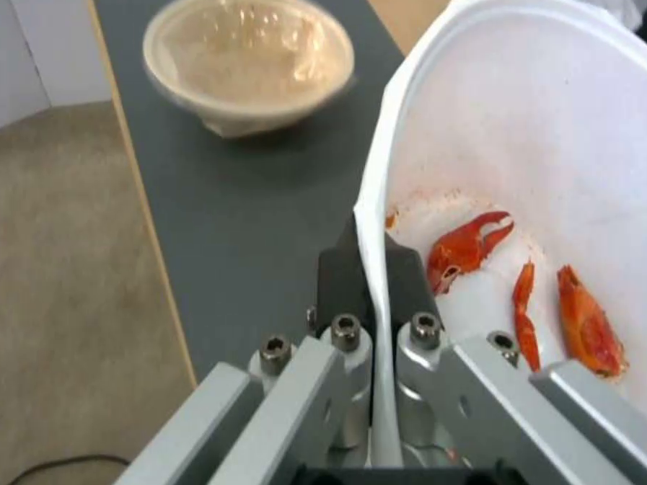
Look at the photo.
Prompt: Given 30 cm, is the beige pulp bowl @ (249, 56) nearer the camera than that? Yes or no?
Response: No

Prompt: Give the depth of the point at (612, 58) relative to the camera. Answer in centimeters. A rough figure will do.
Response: Somewhere near 16 cm.

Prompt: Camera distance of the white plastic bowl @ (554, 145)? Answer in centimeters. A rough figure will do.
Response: Somewhere near 19 cm.

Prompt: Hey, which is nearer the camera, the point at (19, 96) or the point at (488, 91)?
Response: The point at (488, 91) is closer to the camera.

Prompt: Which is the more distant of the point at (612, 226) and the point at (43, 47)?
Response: Looks like the point at (43, 47).

